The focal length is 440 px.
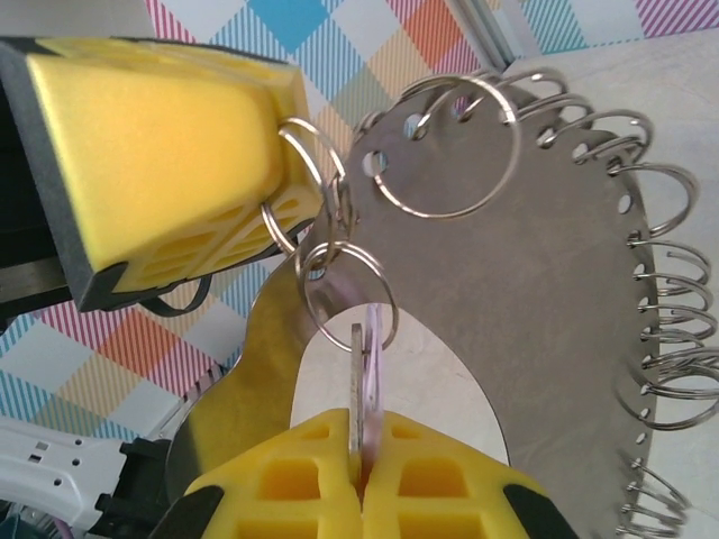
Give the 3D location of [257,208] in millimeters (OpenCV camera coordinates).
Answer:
(-16, -10, 73)

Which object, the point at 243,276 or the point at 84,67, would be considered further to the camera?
the point at 243,276

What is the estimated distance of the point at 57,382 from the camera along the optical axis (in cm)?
65.0

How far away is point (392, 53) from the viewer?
0.71 meters

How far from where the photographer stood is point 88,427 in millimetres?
691

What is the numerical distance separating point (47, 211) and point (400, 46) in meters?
0.73

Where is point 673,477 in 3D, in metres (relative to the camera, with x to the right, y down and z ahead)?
(0.193, 0.125, 0.265)

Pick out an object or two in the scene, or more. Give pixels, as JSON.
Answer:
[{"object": "lilac key", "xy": [369, 365]}, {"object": "keyring", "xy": [513, 116]}]

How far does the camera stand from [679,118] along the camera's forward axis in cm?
43.6

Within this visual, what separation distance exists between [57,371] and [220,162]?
733mm

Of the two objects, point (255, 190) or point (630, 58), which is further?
point (630, 58)

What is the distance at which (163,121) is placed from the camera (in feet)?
0.21

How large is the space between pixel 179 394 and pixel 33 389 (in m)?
0.20

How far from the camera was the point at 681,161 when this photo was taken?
40.2 centimetres

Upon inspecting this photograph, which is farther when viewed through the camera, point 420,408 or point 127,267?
point 420,408

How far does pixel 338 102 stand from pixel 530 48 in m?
0.33

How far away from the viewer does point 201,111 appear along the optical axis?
2.53 inches

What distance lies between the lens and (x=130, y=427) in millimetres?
720
